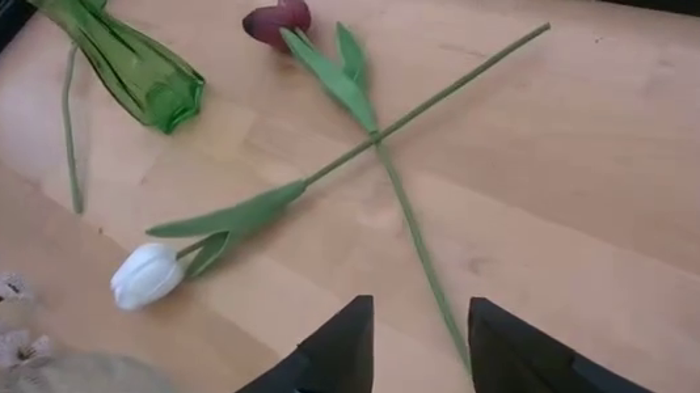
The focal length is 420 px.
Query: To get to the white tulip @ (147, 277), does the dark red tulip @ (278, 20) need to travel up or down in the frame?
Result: Down.
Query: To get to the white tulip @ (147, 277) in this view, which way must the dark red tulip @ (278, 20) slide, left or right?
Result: Left.
